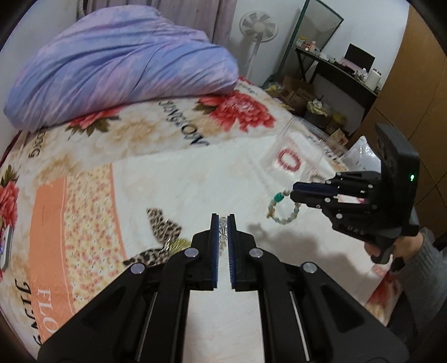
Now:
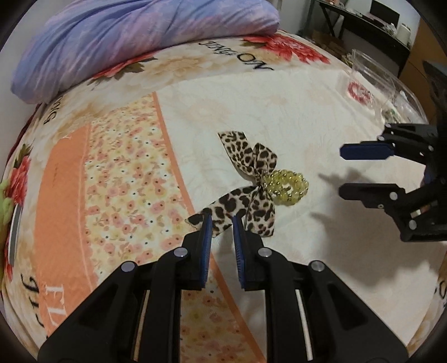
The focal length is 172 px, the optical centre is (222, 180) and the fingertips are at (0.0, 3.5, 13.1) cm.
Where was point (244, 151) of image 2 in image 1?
[160, 224]
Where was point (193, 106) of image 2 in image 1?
[134, 183]
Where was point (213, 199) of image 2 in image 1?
[137, 253]
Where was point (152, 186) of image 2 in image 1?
[104, 239]
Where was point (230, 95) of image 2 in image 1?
[162, 174]
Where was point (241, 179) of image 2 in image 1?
[155, 242]
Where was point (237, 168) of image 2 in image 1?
[154, 235]
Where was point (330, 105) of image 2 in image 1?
[247, 179]
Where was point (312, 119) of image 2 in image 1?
[222, 195]
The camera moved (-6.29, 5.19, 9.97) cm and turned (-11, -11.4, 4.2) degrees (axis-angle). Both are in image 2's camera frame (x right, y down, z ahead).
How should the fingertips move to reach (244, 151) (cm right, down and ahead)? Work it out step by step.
In image 1: (160, 224)
Lens distortion: too large to triangulate
Estimated depth ~ 17.2 cm
Right of the camera = (x - centre x) * depth / focal length = (244 - 222) * 17.2 / 172 = 2.2 cm
Down from the camera = (y - centre y) * depth / focal length = (151 - 180) * 17.2 / 172 = -2.9 cm
From the fingertips = (right, down, depth) - fingertips = (2.2, -2.9, 17.2) - (0.0, 3.5, 13.1) = (2.2, -6.4, 4.1) cm
Would closing now pinch that exact spot? no
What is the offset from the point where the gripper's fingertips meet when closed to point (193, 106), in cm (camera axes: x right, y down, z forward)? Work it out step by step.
In image 1: (134, 183)
Lens distortion: too large to triangulate
Estimated depth ~ 19.6 cm
Right of the camera ~ -3.6 cm
Down from the camera ~ -9.0 cm
From the fingertips = (right, down, depth) - fingertips = (-3.6, -9.0, 19.6) - (0.0, 3.5, 13.1) = (-3.6, -12.5, 6.5) cm
Would closing now pinch that exact spot? no
